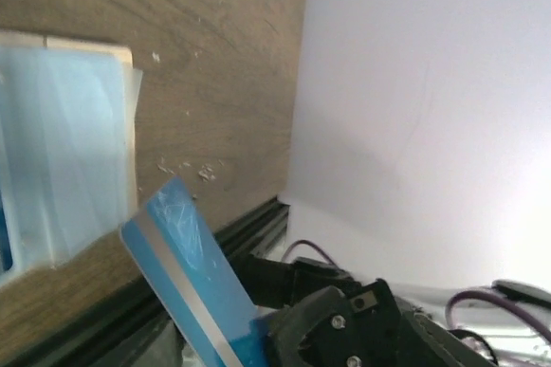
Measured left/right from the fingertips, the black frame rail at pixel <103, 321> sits 0.12 meters left.
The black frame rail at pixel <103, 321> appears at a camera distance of 0.24 meters.
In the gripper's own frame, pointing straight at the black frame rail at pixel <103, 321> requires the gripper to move down.
